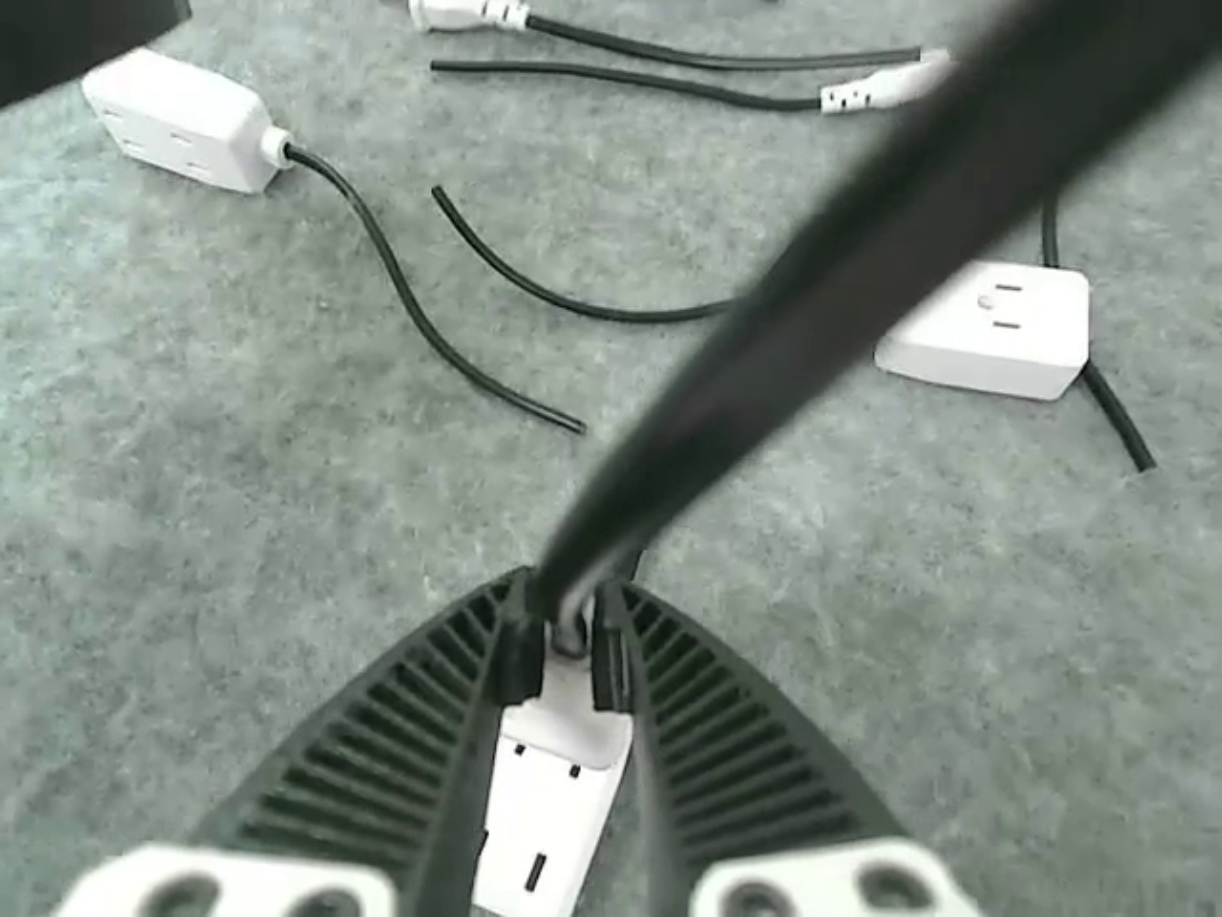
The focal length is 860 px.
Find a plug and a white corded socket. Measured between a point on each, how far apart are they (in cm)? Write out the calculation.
Plug: at (176, 115), depth ~ 24.3 cm
White corded socket: at (1003, 329), depth ~ 22.0 cm
Difference across the image ~ 23.2 cm
Depth difference = 24.3 - 22.0 = 2.3 cm
Distance = sqrt(difference across the image**2 + depth difference**2) = sqrt(23.2**2 + 2.3**2) = 23.3 cm
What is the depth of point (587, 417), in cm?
23.2
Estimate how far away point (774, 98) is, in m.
0.283
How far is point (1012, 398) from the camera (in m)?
0.236
